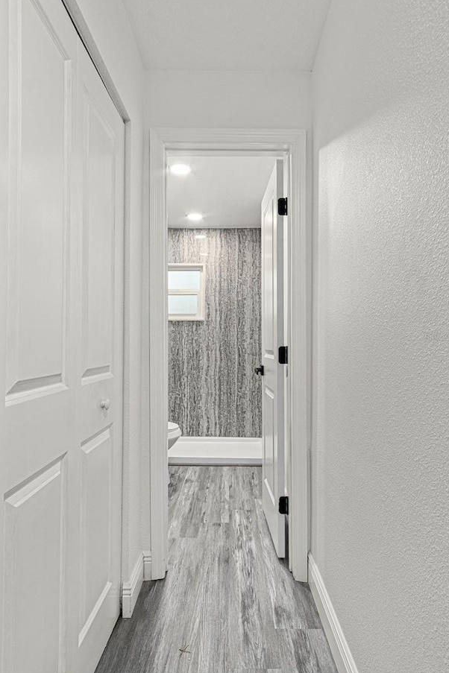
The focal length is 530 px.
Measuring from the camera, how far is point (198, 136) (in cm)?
256

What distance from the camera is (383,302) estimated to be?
1345 millimetres

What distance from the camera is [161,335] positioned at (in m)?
2.58

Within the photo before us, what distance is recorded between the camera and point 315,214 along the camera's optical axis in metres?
2.47

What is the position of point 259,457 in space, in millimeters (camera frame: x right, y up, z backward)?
(336, -1152, -4979)

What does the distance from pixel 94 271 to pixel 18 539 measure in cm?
91

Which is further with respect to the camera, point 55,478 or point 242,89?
point 242,89

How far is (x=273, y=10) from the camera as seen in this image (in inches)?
83.8

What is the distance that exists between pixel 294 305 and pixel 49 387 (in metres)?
1.48

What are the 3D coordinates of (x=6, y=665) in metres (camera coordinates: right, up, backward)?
(-0.45, -0.68, -1.09)

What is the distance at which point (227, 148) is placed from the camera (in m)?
2.61

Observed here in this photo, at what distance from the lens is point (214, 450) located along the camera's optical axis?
530 centimetres

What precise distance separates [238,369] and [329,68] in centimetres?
387

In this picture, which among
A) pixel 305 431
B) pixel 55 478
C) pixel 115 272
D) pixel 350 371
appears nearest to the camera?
pixel 55 478

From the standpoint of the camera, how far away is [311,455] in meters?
2.52

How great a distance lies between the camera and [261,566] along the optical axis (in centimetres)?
269

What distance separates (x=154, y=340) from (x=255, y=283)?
3331 mm

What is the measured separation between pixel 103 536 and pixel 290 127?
204 centimetres

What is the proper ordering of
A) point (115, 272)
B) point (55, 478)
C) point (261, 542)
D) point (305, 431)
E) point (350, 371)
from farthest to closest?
point (261, 542), point (305, 431), point (115, 272), point (350, 371), point (55, 478)

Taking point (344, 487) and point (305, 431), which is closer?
point (344, 487)

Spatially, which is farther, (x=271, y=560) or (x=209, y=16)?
(x=271, y=560)

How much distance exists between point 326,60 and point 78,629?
231cm

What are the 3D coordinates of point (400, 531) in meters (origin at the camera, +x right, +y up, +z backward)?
(0.40, -0.44, -1.20)
